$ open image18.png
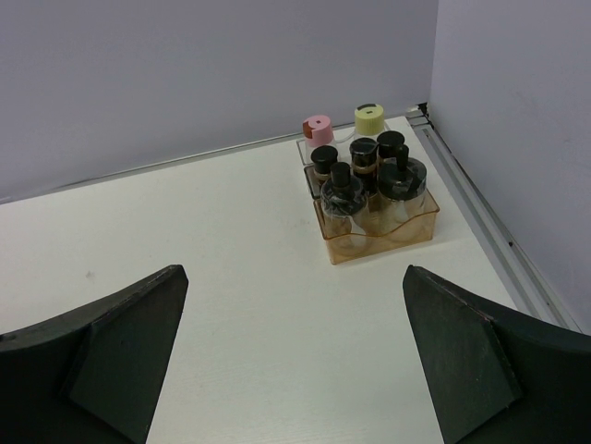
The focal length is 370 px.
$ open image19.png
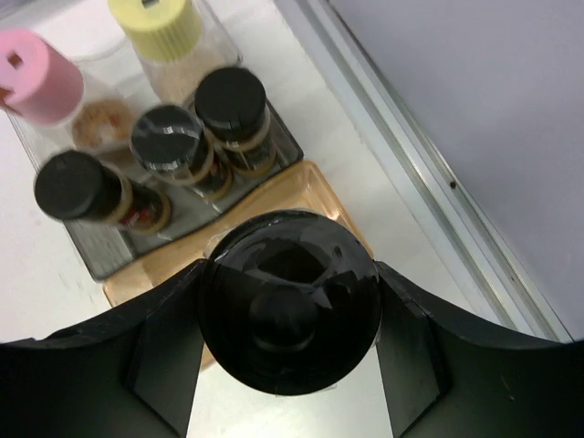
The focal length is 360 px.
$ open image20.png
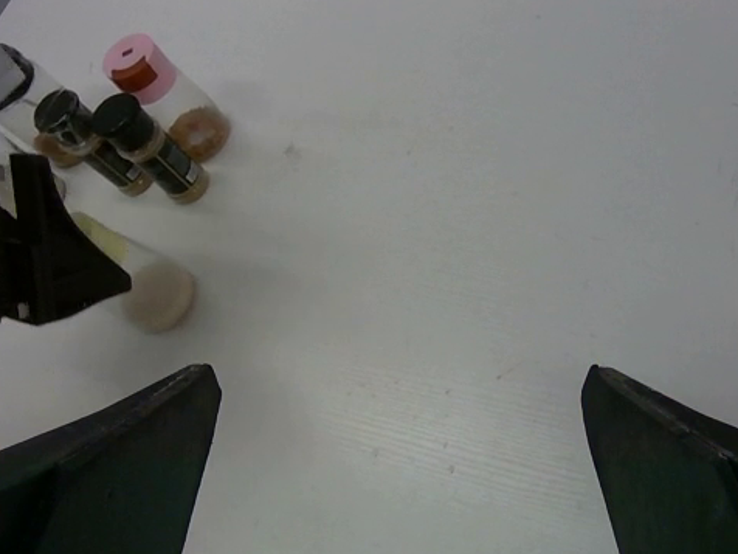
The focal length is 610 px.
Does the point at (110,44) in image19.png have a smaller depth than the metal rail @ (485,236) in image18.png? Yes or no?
Yes

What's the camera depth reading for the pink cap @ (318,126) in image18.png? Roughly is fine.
Approx. 58 cm

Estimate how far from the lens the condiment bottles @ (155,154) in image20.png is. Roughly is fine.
Approx. 49 cm

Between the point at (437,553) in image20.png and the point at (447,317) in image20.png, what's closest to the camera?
The point at (437,553) in image20.png

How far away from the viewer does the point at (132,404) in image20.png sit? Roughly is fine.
Approx. 11 cm

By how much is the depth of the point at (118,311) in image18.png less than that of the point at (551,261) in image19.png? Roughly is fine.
19 cm

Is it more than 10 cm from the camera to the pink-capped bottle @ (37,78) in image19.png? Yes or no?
Yes

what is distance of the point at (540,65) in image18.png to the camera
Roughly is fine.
Approx. 42 cm

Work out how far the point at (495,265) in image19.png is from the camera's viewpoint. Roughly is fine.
Approx. 32 cm

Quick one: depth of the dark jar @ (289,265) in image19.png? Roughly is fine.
Approx. 12 cm

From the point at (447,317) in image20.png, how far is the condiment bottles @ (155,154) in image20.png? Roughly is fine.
Approx. 27 cm

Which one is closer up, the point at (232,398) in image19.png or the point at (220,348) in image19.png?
The point at (220,348) in image19.png

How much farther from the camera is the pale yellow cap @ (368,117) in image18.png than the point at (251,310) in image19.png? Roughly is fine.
45 cm

